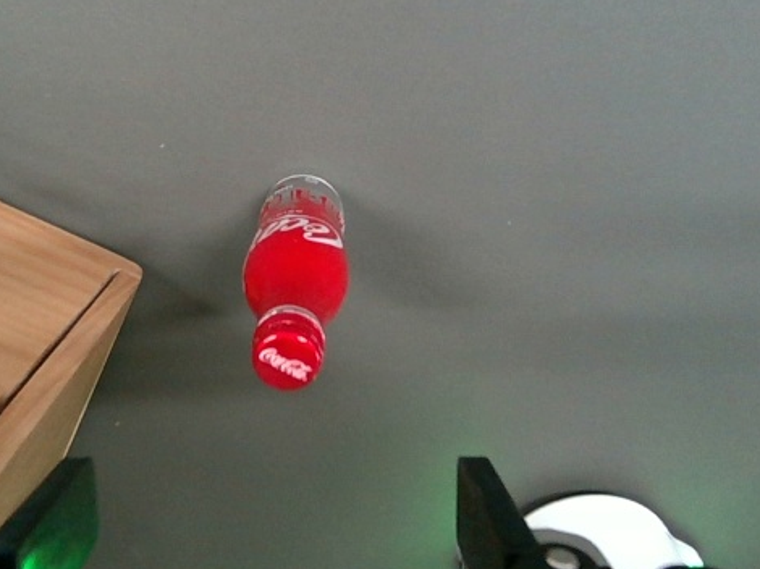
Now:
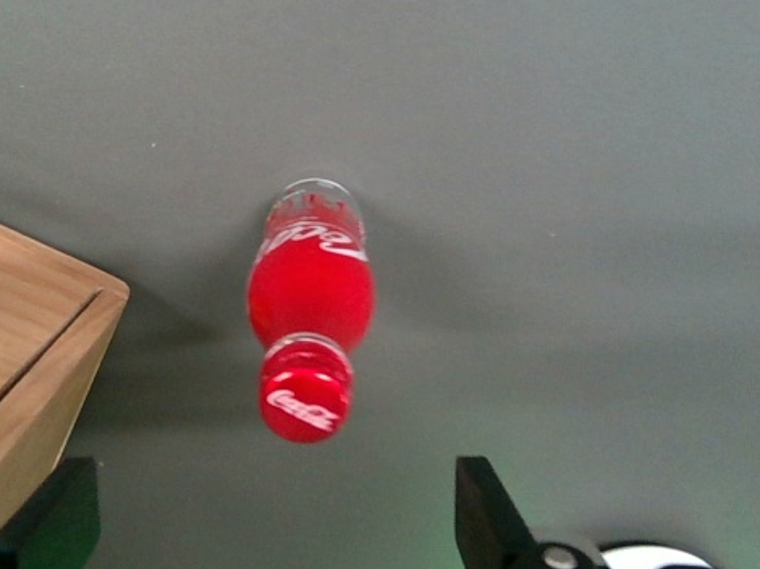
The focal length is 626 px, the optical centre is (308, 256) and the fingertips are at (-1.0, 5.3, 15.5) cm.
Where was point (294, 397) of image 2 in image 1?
[278, 354]
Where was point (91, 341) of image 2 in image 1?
[112, 315]
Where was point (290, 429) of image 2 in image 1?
[275, 379]
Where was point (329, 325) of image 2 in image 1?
[308, 300]
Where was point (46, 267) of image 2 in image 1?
[71, 252]
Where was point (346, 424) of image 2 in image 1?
[320, 376]
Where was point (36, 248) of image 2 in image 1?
[61, 235]
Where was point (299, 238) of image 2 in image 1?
[286, 229]
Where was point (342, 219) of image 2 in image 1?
[323, 211]
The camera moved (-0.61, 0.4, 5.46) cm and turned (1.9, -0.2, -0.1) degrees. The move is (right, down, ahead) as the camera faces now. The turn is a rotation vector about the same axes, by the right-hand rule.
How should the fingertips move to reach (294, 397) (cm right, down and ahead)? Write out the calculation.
Match in image 1: (278, 354)
Lens distortion: small
Corrected for the turn = (278, 354) rotated by (-1.9, 0.2, 0.1) degrees = (280, 375)
Disparity in y = 375 - 397 = -22 px
Pixels from centre = 375 - 256 = 119 px
Depth = (focal length * move down - pixels from centre * move ahead) / disparity = (626 * 0.4 - 119 * 5.46) / (-22) = (250.4 - 649.74) / (-22) = -399.34 / (-22) = 18.2 cm
Right of the camera = (x - centre x) * depth / focal length = (294 - 308) * 18.2 / 626 = -0.4 cm
Down from the camera = (y - centre y) * depth / focal length = (397 - 256) * 18.2 / 626 = 4.1 cm
From the fingertips = (right, down, depth) - fingertips = (-0.4, 4.1, 18.2) - (-1.0, 5.3, 15.5) = (0.6, -1.2, 2.7) cm
If I closed now, would that point be between the fingertips? no
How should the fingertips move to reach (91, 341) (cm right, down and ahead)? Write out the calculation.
Match in image 1: (112, 315)
Lens distortion: small
Corrected for the turn = (112, 315) rotated by (-1.9, 0.2, 0.1) degrees = (114, 336)
Disparity in x = 114 - 91 = 23 px
Pixels from centre = 114 - 308 = -194 px
Depth = (focal length * move right - pixels from centre * move ahead) / disparity = (626 * (-0.61) - (-194) * 5.46) / 23 = (-381.86 - (-1059.24)) / 23 = 677.38 / 23 = 29.5 cm
Right of the camera = (x - centre x) * depth / focal length = (91 - 308) * 29.5 / 626 = -10.2 cm
Down from the camera = (y - centre y) * depth / focal length = (341 - 256) * 29.5 / 626 = 4.0 cm
From the fingertips = (right, down, depth) - fingertips = (-10.2, 4.0, 29.5) - (-1.0, 5.3, 15.5) = (-9.2, -1.3, 14.0) cm
If I closed now, would that point be between the fingertips? no
